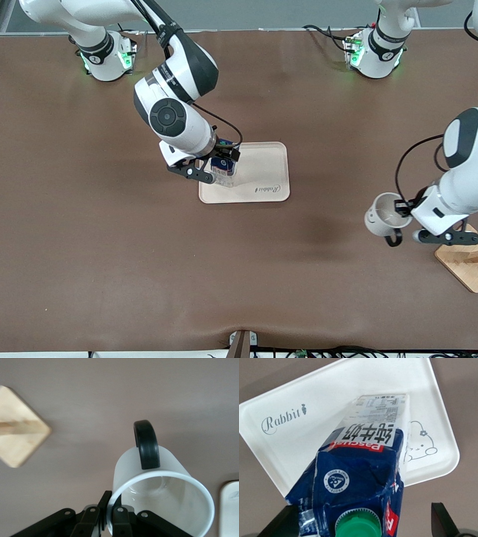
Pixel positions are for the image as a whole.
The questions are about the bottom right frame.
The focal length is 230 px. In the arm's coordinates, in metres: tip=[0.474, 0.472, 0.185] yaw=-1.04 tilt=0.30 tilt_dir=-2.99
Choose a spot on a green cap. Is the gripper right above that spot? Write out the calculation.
Green cap: pixel (358, 536)
Spot straight below the gripper: (365, 507)
Offset right in the image ≈ 0.003 m
Offset up in the image ≈ 0.013 m (measured in the arm's xy plane; from this camera angle, the point appears below the landing spot)
Image right, in the arm's axes = (cos(yaw), sin(yaw)) = (cos(-1.04), sin(-1.04)) = (0.506, -0.862)
Image up, in the arm's axes = (-sin(yaw), cos(yaw)) = (0.862, 0.506)
Move = offset right · image right + offset up · image up = 0.003 · (0.506, -0.862) + 0.013 · (0.862, 0.506) = (0.013, 0.004) m
New position = tip + move = (0.474, 0.472) + (0.013, 0.004) = (0.487, 0.476) m
Distance to move = √(0.013² + 0.004²) = 0.014 m
Lined up (within 0.02 m)? 0.014 < 0.02, so yes
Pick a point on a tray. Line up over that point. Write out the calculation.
Tray: pixel (309, 406)
Spot straight below the gripper: (365, 507)
Offset right in the image ≈ -0.112 m
Offset up in the image ≈ 0.017 m
Image right, in the arm's axes = (cos(yaw), sin(yaw)) = (cos(-1.04), sin(-1.04)) = (0.506, -0.862)
Image up, in the arm's axes = (-sin(yaw), cos(yaw)) = (0.862, 0.506)
Move = offset right · image right + offset up · image up = -0.112 · (0.506, -0.862) + 0.017 · (0.862, 0.506) = (-0.042, 0.105) m
New position = tip + move = (0.474, 0.472) + (-0.042, 0.105) = (0.432, 0.577) m
Distance to move = √((-0.042)² + 0.105²) = 0.113 m
Already lined up (within 0.02 m)? 0.113 ≥ 0.02, so no
